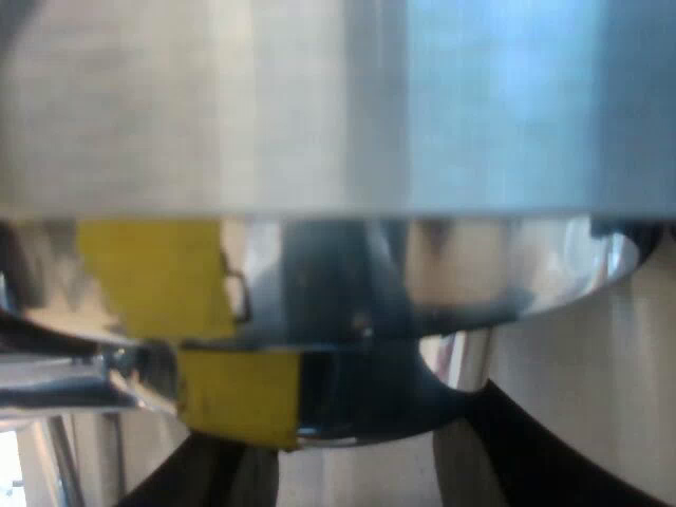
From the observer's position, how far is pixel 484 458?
0.264 ft

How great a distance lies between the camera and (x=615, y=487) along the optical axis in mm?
67

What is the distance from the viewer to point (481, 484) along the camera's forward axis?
8.3 centimetres

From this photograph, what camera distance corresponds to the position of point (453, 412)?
0.09 m

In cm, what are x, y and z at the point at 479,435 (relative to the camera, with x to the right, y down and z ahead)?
(1.7, 2.2, 8.3)

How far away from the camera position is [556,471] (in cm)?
7.1

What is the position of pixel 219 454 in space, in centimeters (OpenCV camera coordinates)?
(-1.5, 2.3, 7.8)

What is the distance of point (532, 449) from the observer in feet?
0.25

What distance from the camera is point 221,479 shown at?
0.247 ft

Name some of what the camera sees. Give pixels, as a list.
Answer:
- machine [350, 306]

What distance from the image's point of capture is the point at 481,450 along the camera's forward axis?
82mm
